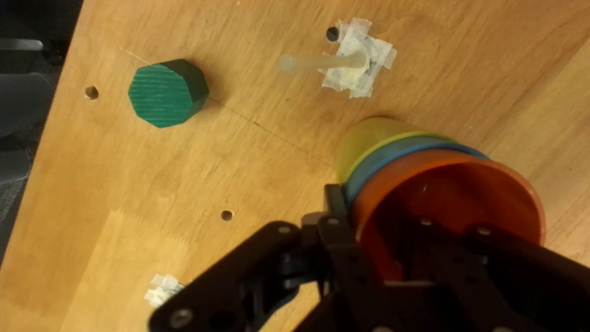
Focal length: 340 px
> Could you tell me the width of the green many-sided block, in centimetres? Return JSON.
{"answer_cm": 4.8}
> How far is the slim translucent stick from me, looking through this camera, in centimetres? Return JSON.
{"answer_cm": 19.7}
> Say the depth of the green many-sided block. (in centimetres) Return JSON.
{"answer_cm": 20.2}
